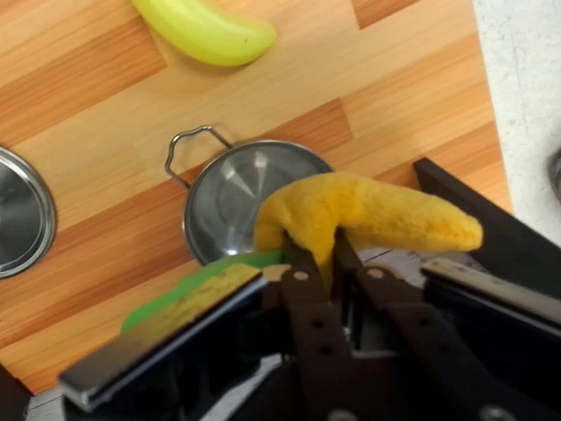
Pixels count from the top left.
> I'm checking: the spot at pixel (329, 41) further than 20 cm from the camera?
Yes
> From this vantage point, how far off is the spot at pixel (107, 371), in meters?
0.081 m
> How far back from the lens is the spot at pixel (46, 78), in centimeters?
23.3 cm
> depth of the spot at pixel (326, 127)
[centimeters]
27.5 cm
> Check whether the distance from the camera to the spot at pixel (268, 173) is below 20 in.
Yes
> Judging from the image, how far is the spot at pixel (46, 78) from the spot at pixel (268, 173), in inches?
5.6 in
